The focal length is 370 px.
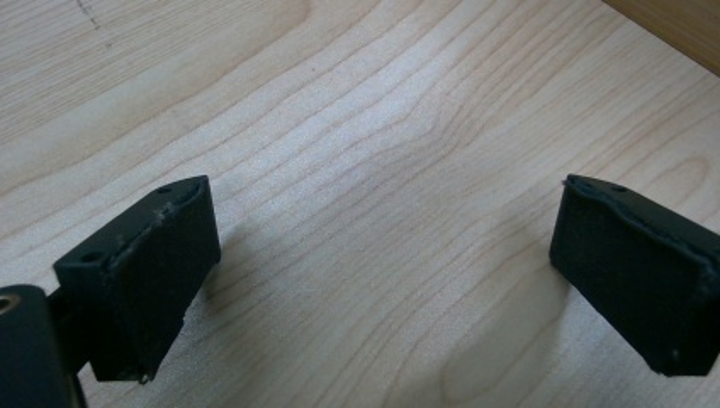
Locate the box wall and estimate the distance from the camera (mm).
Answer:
[678, 26], 122 mm

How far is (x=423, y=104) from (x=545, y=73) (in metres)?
0.044

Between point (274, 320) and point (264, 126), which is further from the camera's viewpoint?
point (264, 126)

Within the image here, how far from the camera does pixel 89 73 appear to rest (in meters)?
0.119

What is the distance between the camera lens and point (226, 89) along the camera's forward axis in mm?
117

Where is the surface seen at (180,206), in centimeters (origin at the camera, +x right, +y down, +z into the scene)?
(-3.6, 0.0, 7.4)

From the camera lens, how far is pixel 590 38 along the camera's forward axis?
12.8 centimetres

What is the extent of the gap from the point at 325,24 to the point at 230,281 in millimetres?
92

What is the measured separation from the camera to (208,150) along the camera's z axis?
0.108 m

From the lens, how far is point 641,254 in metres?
0.065

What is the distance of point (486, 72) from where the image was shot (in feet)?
0.398

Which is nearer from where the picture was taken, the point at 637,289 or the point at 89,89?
the point at 637,289

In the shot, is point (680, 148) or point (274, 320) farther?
point (680, 148)

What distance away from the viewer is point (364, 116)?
0.114 meters

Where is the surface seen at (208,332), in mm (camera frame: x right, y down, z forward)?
(-37, 31, 89)

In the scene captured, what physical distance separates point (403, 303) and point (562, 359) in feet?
0.131

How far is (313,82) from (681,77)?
0.401 feet

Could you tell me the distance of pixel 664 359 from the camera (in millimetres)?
62
